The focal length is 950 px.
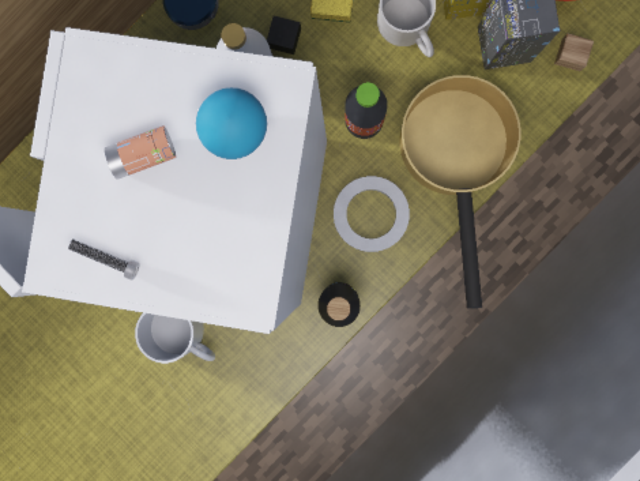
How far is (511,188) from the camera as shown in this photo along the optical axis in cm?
236.5

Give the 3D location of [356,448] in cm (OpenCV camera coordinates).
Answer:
(8.8, 51.1, 236.1)

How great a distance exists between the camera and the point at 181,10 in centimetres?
146.4

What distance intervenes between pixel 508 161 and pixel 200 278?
2.135 feet

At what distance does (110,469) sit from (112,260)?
68.8 centimetres

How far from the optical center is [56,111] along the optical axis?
0.92m

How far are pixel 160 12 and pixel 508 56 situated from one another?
1.791 ft

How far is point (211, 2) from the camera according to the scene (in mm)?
1464

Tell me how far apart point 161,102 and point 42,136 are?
0.12 meters

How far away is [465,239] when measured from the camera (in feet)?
4.51

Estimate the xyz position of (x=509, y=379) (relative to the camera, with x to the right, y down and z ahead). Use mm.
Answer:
(324, 237, 1659)

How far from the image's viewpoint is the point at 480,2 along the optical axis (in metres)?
1.41

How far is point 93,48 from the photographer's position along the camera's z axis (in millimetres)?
923

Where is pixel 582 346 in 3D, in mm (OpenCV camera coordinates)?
(391, 159, 1456)

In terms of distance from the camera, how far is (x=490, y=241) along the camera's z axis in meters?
2.36

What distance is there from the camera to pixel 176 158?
0.92 m

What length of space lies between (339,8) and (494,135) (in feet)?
1.01
